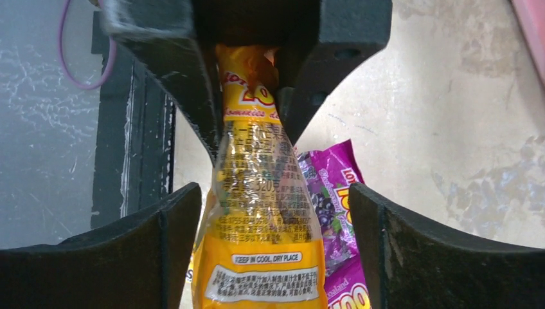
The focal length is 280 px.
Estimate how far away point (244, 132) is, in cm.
11.8
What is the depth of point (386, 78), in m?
0.390
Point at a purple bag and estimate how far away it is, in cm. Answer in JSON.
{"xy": [330, 170], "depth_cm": 33.2}
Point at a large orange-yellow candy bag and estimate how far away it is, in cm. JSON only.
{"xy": [259, 268], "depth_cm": 11.2}
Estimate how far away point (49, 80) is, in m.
0.414
